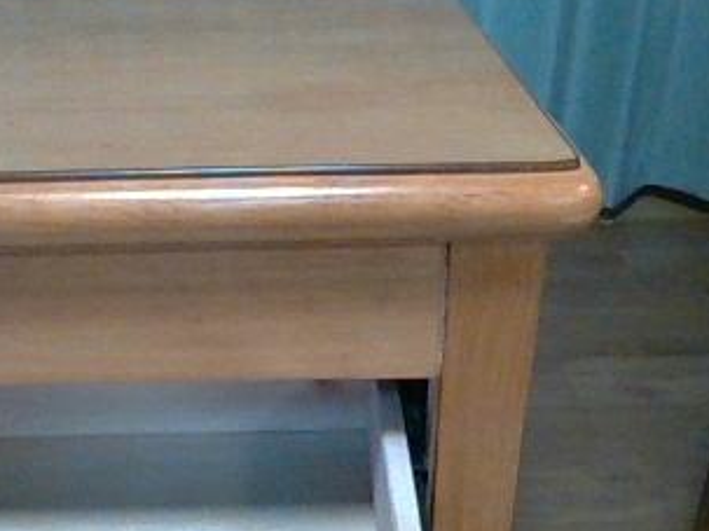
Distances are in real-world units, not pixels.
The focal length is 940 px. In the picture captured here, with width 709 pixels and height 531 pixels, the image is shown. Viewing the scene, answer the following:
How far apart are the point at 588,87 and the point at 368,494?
1.141m

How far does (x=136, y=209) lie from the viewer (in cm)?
32.2

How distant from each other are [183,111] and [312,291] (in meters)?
0.101

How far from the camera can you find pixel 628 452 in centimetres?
100.7

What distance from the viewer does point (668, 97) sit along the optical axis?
1506 mm

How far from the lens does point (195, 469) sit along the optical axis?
0.485 m

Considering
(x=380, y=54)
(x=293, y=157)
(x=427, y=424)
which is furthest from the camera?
(x=380, y=54)

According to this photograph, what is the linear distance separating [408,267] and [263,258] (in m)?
0.054

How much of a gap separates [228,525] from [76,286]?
162 millimetres

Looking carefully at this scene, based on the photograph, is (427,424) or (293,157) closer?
(293,157)

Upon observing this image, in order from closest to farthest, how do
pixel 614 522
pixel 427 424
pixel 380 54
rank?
pixel 427 424, pixel 380 54, pixel 614 522

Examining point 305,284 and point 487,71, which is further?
point 487,71

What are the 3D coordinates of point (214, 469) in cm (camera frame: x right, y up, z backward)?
(-7.5, -10.9, -48.6)

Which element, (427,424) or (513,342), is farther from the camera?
(427,424)

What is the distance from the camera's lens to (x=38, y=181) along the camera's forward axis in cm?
32.6

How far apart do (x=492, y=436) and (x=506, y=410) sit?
0.045 ft

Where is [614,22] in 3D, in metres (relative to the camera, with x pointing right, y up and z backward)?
(0.383, 0.357, -1.441)

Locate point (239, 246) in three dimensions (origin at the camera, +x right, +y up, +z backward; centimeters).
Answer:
(-4.2, 0.6, -34.0)

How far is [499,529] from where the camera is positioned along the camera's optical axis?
411mm

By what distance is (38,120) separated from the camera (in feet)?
1.254

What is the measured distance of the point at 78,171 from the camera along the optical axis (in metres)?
0.328

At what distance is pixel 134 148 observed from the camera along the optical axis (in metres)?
0.351

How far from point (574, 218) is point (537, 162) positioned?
2.4 centimetres
